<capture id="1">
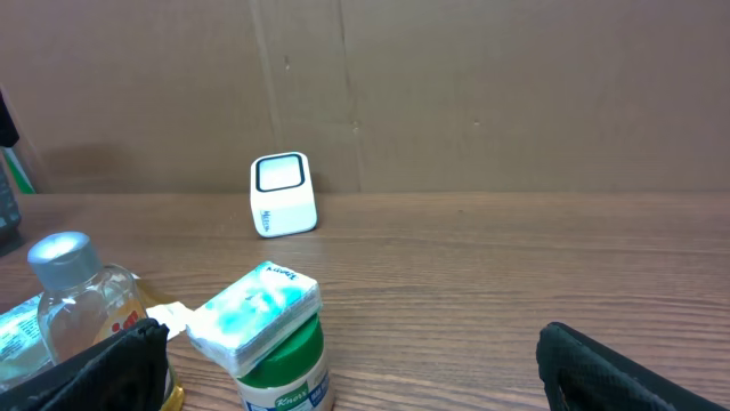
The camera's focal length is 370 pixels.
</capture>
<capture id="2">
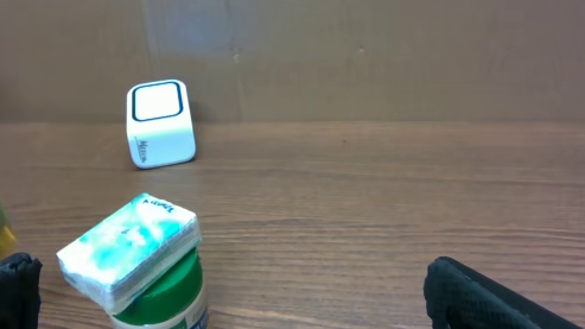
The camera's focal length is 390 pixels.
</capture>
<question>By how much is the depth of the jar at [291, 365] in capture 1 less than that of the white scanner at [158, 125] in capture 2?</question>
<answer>29.3 cm.</answer>
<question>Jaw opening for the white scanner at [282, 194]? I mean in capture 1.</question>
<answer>8.8 cm.</answer>
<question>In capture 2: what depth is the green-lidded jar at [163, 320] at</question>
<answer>23.3 cm.</answer>
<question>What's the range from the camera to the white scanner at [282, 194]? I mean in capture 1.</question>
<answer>52.5 cm.</answer>
